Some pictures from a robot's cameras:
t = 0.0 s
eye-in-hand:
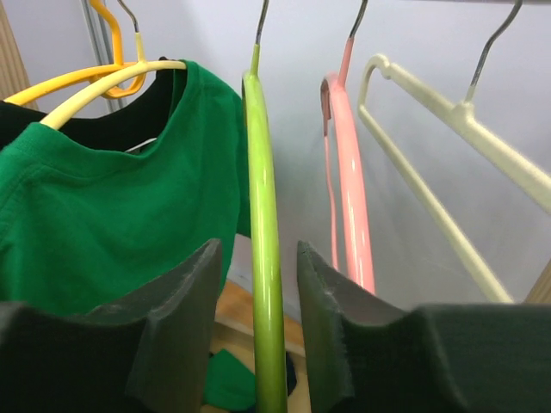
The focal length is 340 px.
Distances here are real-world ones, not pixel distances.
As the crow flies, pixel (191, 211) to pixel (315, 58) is 25.6 centimetres.
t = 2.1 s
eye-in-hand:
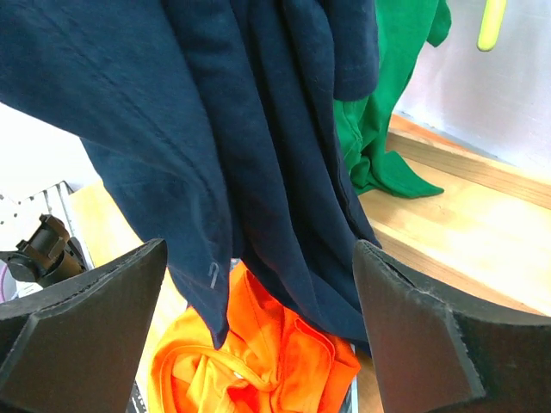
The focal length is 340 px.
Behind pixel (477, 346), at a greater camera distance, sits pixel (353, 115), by 28.1 centimetres.
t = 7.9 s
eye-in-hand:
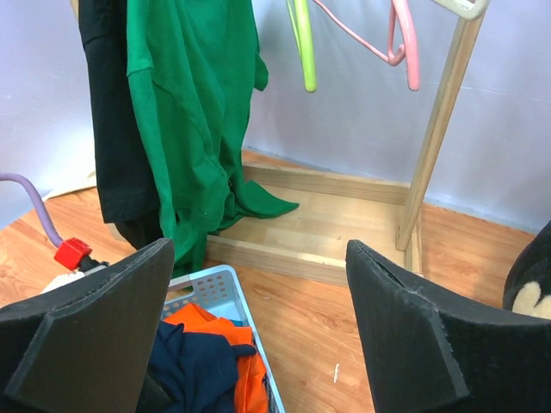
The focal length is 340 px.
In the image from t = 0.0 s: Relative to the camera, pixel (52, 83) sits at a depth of 21.0 centimetres.
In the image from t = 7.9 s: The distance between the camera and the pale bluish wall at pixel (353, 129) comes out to 72.4 centimetres.
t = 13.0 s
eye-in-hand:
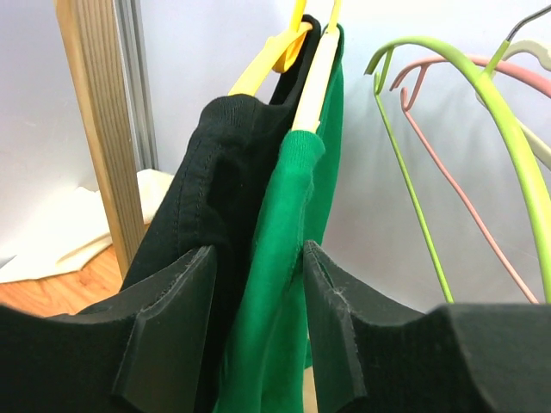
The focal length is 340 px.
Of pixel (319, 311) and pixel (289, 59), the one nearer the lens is pixel (319, 311).
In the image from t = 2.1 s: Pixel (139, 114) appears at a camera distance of 13.4 centimetres.
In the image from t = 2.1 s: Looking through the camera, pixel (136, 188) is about 17.4 centimetres away.
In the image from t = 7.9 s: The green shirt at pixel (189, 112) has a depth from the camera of 35.1 centimetres.
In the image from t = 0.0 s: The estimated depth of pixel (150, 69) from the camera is 26.9 centimetres.
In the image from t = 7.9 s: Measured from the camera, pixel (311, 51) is 28.1 centimetres away.
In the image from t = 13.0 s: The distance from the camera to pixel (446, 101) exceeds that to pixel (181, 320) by 33.0 centimetres.
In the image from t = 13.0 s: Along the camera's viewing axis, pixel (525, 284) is 49.8 centimetres out.
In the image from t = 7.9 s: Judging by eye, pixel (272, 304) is 54.5 centimetres from the camera.
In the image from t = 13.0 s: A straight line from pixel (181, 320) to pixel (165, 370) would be 1.5 centimetres long.
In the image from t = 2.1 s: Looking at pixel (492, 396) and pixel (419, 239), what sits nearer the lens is pixel (492, 396).
